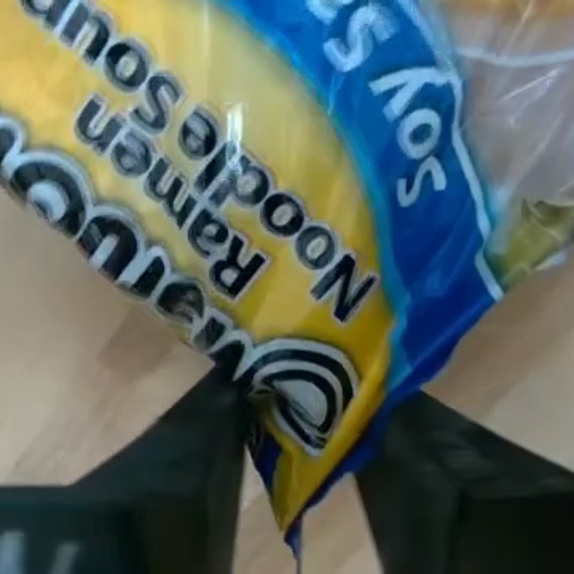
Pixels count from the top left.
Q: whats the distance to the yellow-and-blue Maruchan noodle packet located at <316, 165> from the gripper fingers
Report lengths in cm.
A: 5.0
